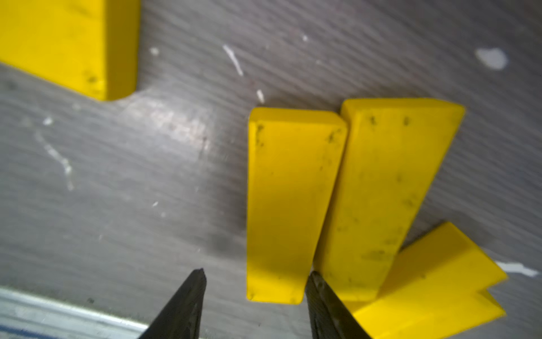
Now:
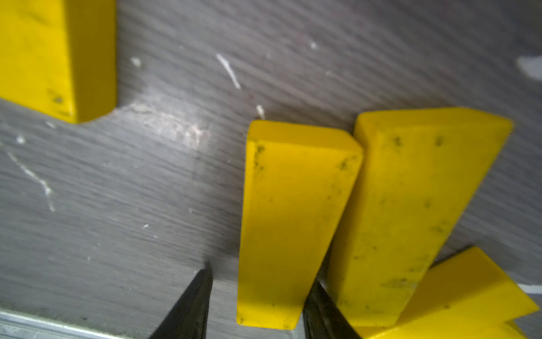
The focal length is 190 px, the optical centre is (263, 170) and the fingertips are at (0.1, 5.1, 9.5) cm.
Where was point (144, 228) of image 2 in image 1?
[153, 206]
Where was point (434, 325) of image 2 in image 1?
[413, 296]
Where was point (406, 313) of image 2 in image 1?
[385, 286]
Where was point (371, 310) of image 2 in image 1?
[353, 283]
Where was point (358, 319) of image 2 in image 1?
[342, 292]
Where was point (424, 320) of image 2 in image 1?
[403, 291]
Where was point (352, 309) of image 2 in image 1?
[337, 282]
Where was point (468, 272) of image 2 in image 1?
[442, 244]
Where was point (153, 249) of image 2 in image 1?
[160, 227]
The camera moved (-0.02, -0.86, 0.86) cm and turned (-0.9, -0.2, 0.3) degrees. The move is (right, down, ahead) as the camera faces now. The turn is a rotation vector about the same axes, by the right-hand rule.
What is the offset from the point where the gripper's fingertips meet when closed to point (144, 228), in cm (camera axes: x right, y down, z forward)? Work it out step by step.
In image 1: (153, 206)
Lens distortion: small, but non-square pixels can throw off triangulation
Depth ≈ 8.3 cm
Right of the camera = (x - centre x) × depth / focal length = (144 - 263) × 8.3 / 190 = -5.2 cm
Down from the camera = (y - centre y) × depth / focal length = (228 - 170) × 8.3 / 190 = 2.5 cm
From the fingertips = (right, down, depth) - fingertips = (-5.2, 2.5, 8.3) - (0.1, 5.1, 9.5) = (-5.3, -2.6, -1.2) cm
Is that point where the fingertips would close? no
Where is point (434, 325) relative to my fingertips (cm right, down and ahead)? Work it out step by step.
In image 1: (413, 296)
Lens distortion: small
Corrected for the turn = (413, 296) rotated by (0.9, 0.2, -0.3) degrees = (413, 291)
Shift in y = 291 - 325 = -34 px
Pixels from centre = 291 - 170 = 121 px
Depth = (focal length × move down - pixels from centre × move ahead) / shift = (190 × (-0.86) - 121 × 0.86) / (-34) = (-163.4 - 104.06) / (-34) = -267.46 / (-34) = 7.9 cm
Right of the camera ≈ 7.1 cm
Down from the camera ≈ 6.0 cm
From the fingertips = (right, down, depth) - fingertips = (7.1, 6.0, 7.9) - (0.1, 5.1, 9.5) = (7.0, 0.9, -1.6) cm
Is that point where the fingertips would close? no
